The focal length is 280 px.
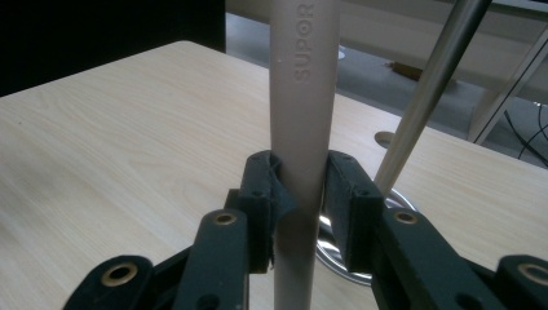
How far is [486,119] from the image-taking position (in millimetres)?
1366

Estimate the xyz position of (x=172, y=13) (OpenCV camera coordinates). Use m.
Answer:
(-0.484, -0.677, 1.339)

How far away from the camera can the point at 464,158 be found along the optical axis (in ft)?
1.36

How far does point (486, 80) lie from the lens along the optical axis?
1264 mm

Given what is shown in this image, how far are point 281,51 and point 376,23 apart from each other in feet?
5.03

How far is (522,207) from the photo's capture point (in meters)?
0.35

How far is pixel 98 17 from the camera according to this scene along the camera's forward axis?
0.99 metres

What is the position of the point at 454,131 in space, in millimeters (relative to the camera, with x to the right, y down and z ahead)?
(1041, -136, 1609)

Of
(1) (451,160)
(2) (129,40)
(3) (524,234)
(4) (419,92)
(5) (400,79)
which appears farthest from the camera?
(5) (400,79)

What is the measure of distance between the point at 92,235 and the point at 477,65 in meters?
1.54

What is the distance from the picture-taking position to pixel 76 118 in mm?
422

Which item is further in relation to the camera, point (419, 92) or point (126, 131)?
point (126, 131)

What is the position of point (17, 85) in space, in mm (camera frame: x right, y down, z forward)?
(-746, -201, 813)

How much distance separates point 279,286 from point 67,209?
11.10 inches

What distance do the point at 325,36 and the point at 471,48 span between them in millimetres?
1503

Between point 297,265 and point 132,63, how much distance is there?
0.58m

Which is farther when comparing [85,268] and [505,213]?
[505,213]

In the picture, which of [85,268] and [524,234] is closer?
[85,268]

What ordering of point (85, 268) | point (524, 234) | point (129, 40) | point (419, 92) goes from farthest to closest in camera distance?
point (129, 40)
point (524, 234)
point (85, 268)
point (419, 92)

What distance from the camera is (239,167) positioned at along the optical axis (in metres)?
0.37

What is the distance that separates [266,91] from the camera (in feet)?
1.71

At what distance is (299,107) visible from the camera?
8.7 centimetres

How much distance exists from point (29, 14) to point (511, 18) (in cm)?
166.8
